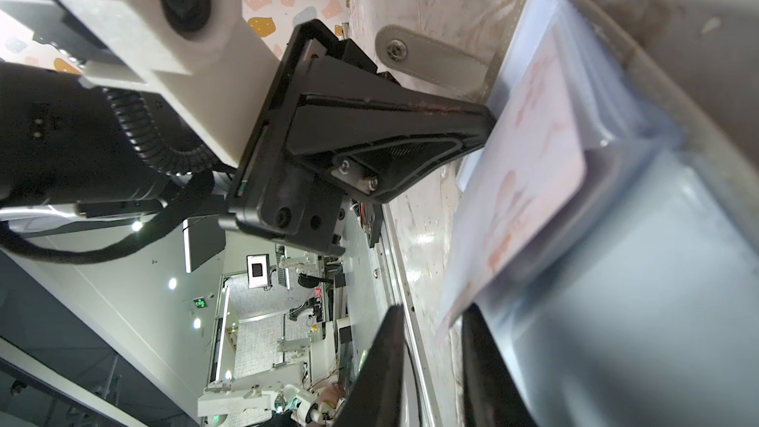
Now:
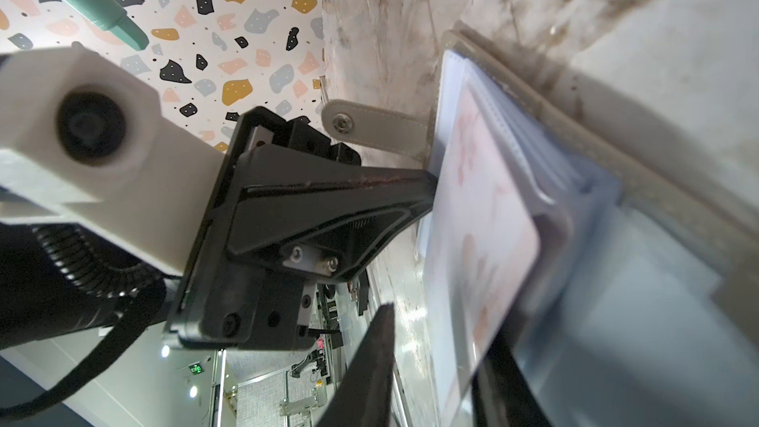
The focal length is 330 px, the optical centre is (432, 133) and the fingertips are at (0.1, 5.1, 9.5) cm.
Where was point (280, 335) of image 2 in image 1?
[320, 237]
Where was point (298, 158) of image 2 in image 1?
[358, 74]
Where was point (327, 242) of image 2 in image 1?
[372, 162]
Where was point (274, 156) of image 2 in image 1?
[333, 69]
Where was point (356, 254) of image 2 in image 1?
[396, 178]
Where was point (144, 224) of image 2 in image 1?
[213, 110]
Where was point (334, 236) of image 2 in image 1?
[379, 157]
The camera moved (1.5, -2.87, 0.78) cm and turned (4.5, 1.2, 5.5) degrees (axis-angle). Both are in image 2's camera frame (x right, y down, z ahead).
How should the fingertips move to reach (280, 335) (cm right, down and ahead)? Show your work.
Match in image 1: (320, 237)
Lens distortion: small, but non-square pixels can throw off triangulation
Depth by eye ≈ 14.4 cm
Right of the camera ≈ -6.6 cm
Down from the camera ≈ 8.3 cm
Offset = (right, down, depth) - fingertips = (-6.6, 8.3, 14.4) - (0.1, 5.1, 9.5) = (-6.7, 3.2, 4.9) cm
If I closed now, would that point be between the fingertips? no
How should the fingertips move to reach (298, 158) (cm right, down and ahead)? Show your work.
Match in image 1: (358, 74)
Lens distortion: small, but non-square pixels can throw off triangulation
Depth by eye ≈ 13.7 cm
Right of the camera = (x - centre x) * depth / focal length = (298 - 432) * 13.7 / 330 = -5.6 cm
Down from the camera = (y - centre y) * depth / focal length = (158 - 133) * 13.7 / 330 = 1.0 cm
Offset = (right, down, depth) - fingertips = (-5.6, 1.0, 13.7) - (0.1, 5.1, 9.5) = (-5.7, -4.1, 4.2) cm
If I closed now, would that point be between the fingertips? no
